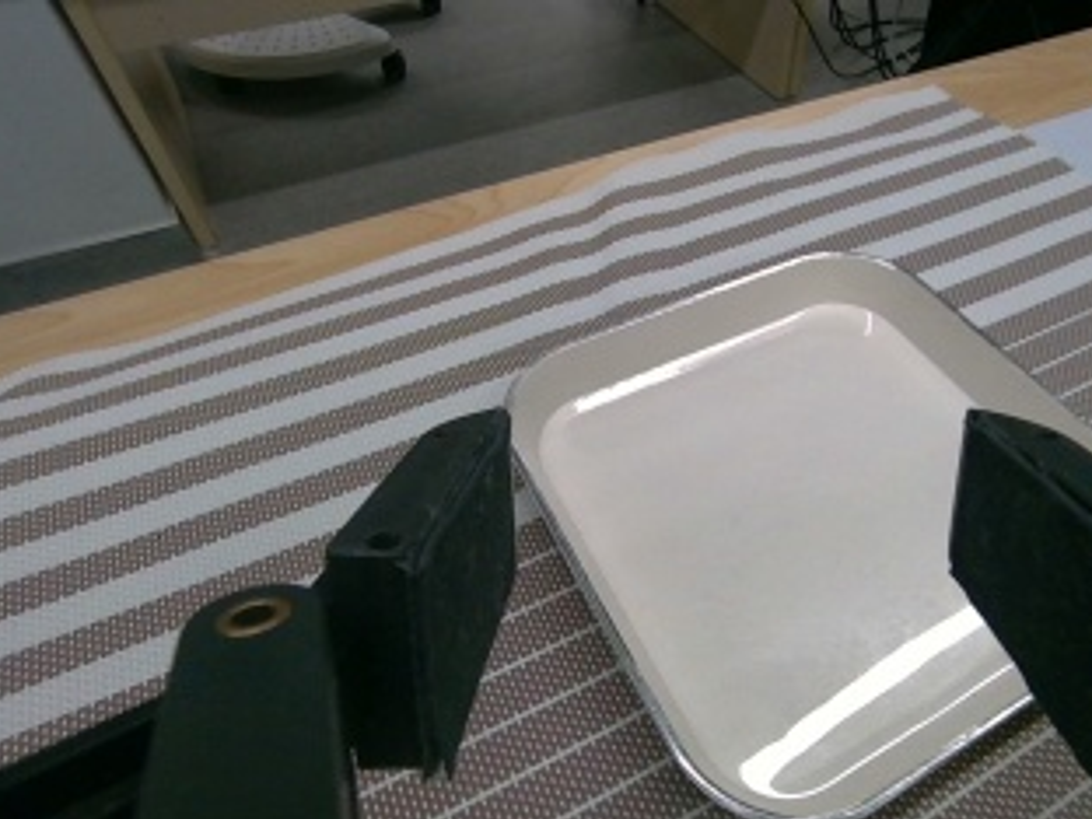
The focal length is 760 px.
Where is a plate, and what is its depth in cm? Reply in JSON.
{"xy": [740, 428], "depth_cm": 24.0}
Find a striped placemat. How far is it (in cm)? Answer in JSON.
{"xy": [145, 481], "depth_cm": 22.5}
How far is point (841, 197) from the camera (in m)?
0.322
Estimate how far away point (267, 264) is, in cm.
31.8
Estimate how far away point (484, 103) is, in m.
1.538
